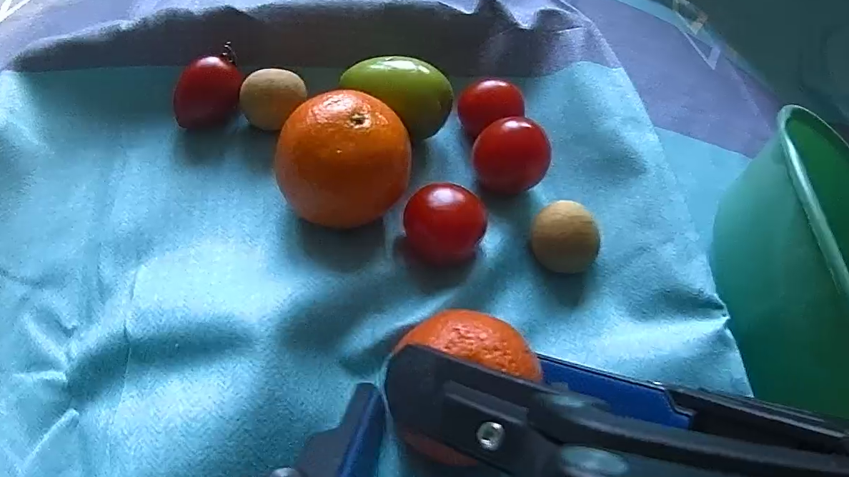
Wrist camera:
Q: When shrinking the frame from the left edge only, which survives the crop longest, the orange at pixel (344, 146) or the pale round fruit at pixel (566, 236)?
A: the pale round fruit
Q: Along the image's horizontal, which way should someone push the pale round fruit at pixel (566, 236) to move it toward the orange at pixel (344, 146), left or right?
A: left
